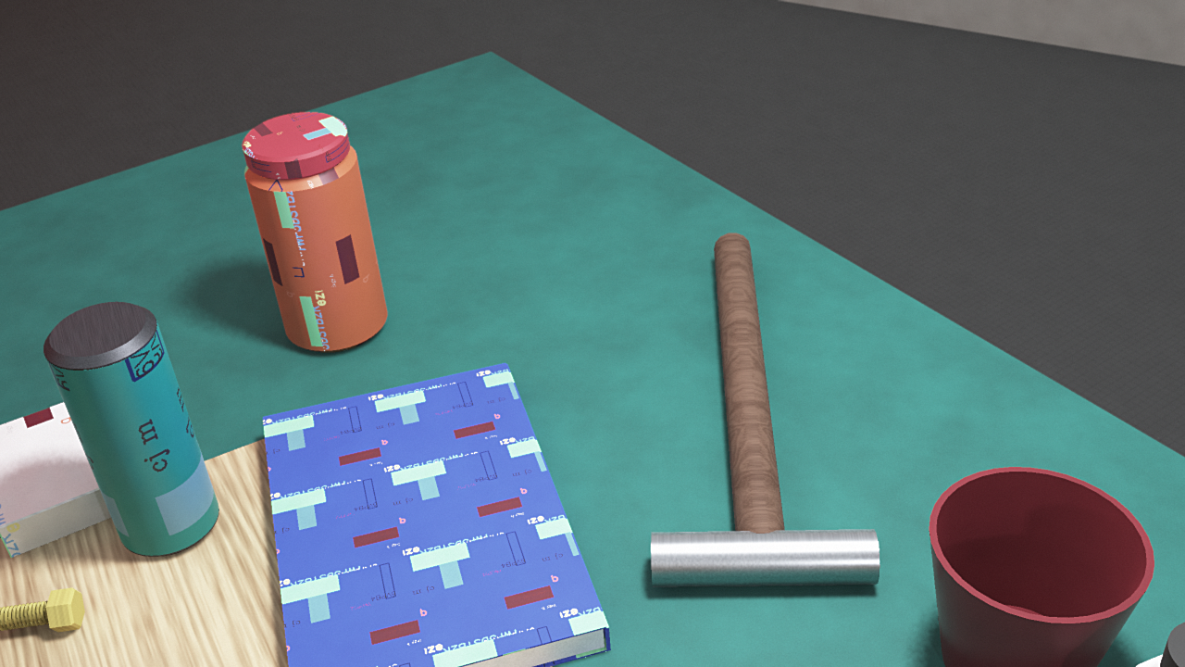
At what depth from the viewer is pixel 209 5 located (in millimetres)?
3731

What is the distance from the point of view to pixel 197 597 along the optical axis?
619 millimetres

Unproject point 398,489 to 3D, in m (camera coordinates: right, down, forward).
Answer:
(-0.104, 0.084, 0.650)

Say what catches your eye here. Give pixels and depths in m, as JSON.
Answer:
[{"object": "jar", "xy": [315, 231], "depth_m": 0.724}, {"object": "hammer", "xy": [755, 473], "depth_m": 0.632}]

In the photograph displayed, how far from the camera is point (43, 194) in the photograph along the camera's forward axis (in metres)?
2.80

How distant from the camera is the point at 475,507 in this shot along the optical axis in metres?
0.64

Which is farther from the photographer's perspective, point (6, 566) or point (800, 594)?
point (6, 566)

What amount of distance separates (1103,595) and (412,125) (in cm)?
69.9

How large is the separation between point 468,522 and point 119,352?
19.0 cm

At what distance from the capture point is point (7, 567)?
2.117 feet

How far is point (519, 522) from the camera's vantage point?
2.048 ft

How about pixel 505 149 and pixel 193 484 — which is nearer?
pixel 193 484

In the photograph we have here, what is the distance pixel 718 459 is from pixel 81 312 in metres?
0.34

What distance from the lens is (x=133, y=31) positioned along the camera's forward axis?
3.59 m

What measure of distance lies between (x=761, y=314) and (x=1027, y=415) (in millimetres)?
179

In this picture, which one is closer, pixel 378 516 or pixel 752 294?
pixel 378 516

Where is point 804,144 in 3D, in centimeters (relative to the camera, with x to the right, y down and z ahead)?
(48.6, -43.1, 277.1)

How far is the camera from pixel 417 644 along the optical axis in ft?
1.85
